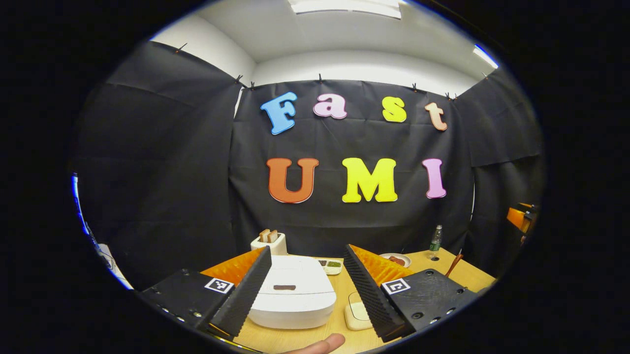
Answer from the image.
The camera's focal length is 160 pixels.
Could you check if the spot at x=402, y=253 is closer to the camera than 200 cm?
yes
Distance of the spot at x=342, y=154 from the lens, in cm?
85.8 cm
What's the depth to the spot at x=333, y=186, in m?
0.840 m
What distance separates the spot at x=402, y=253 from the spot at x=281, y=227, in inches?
30.4 in
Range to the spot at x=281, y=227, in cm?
82.5 cm
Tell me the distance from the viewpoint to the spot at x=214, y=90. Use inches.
26.5 in
